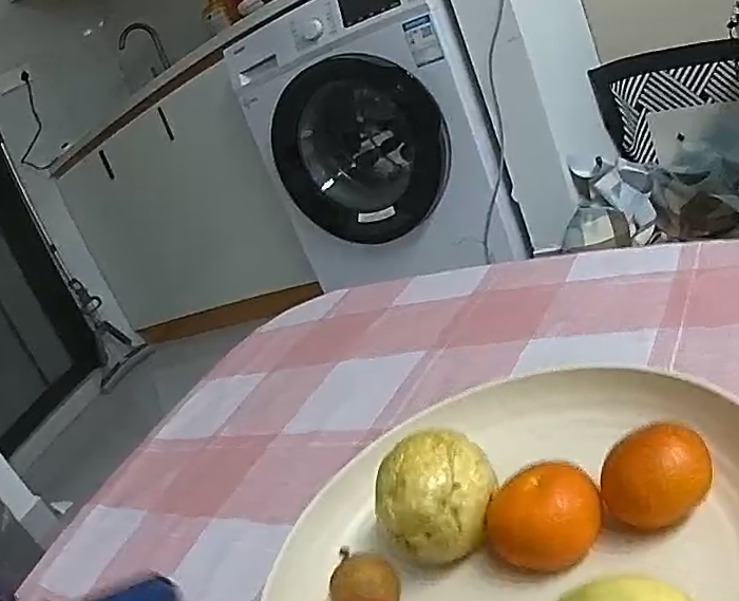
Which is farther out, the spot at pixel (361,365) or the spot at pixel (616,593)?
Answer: spot at pixel (361,365)
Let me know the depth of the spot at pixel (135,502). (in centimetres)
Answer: 36.8
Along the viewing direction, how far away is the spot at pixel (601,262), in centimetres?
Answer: 38.5
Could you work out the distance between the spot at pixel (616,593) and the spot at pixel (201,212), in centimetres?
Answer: 185.7
